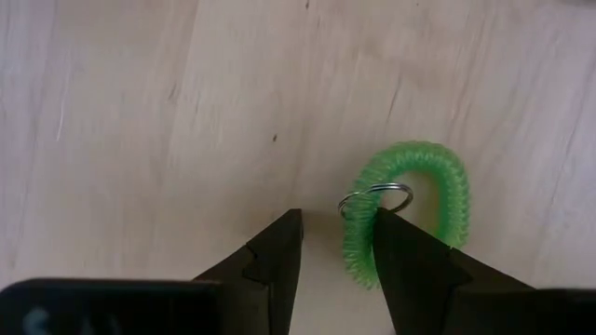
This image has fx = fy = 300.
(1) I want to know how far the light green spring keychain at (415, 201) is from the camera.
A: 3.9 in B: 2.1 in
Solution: A
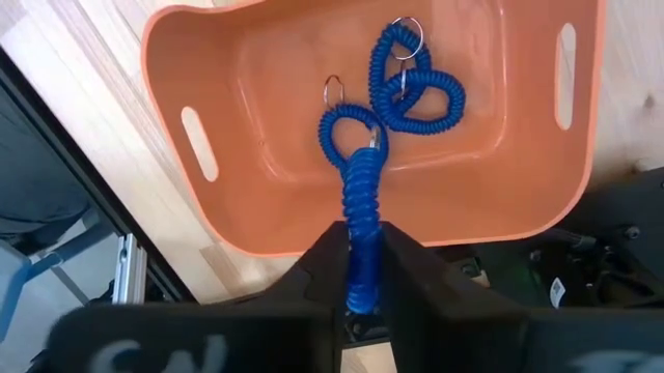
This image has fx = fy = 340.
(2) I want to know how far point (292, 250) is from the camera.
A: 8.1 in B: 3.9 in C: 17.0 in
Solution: A
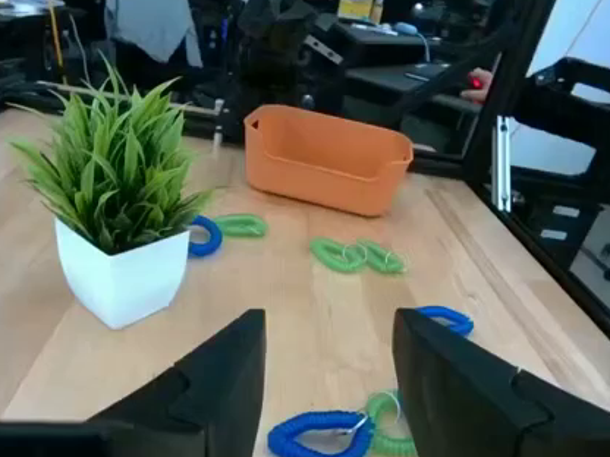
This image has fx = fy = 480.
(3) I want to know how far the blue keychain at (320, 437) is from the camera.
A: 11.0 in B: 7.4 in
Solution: A
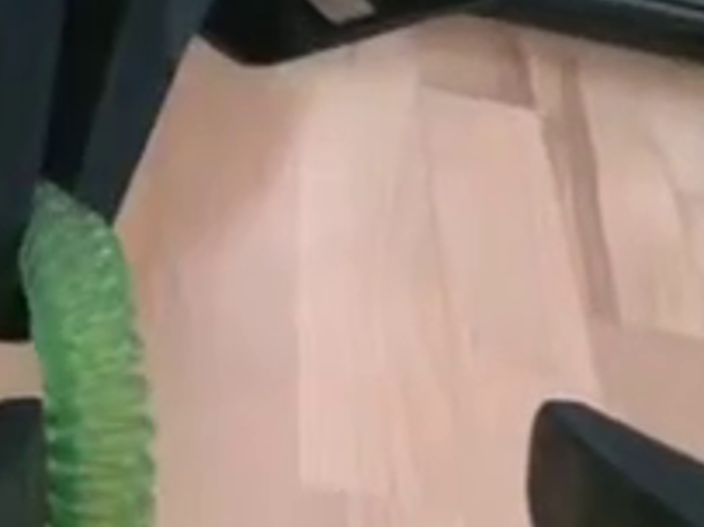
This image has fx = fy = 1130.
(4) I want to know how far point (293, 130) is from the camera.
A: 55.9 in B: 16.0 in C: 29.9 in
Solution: B
